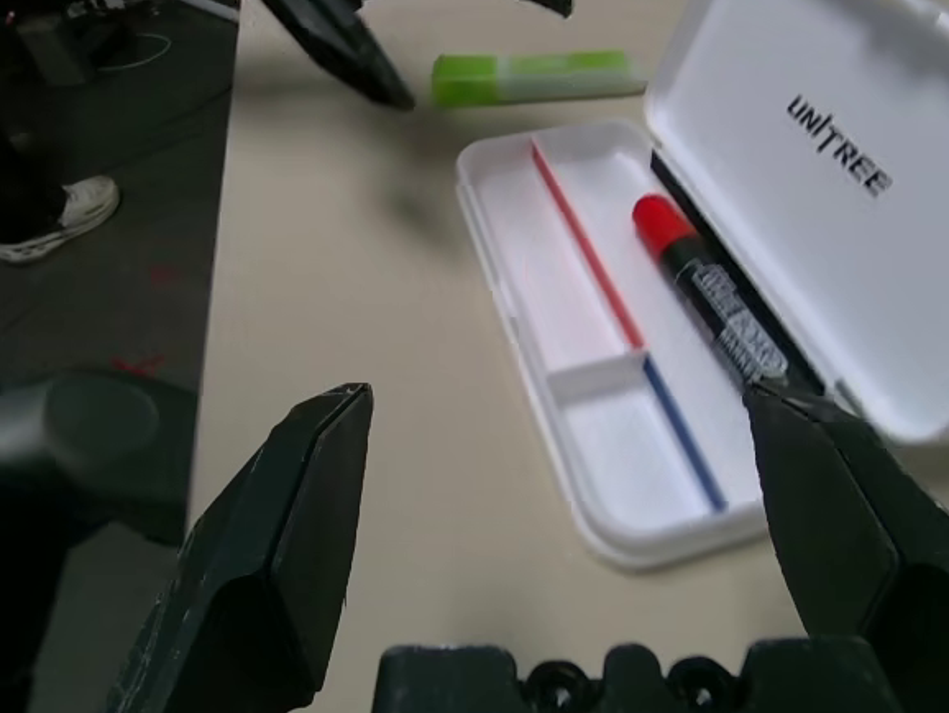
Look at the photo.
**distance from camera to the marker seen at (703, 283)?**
22.4 cm.

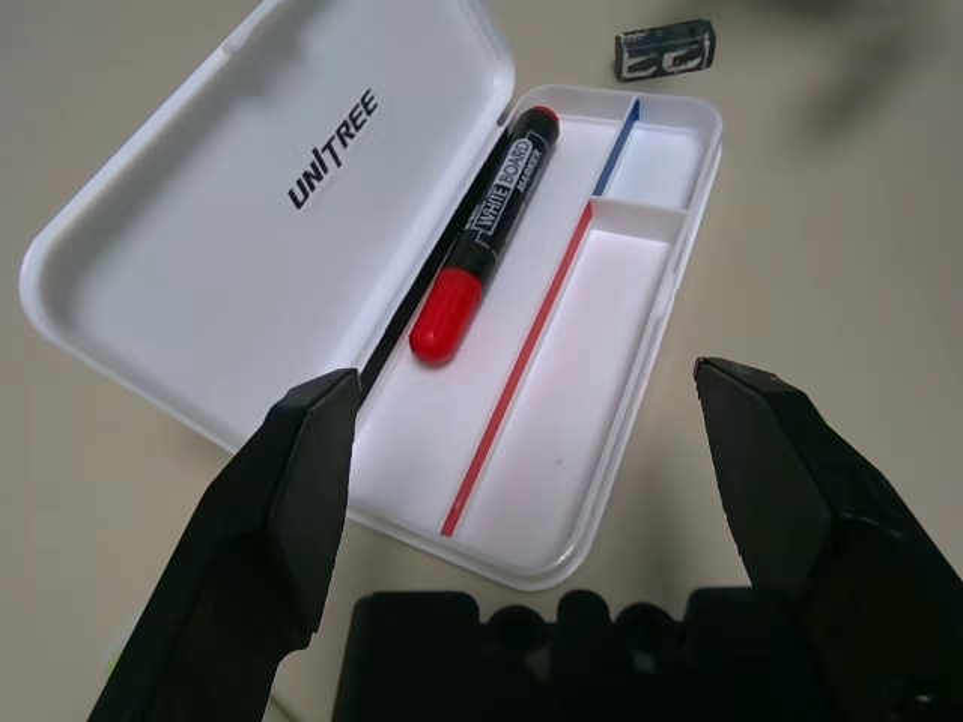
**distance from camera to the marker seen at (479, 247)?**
21.1 cm.

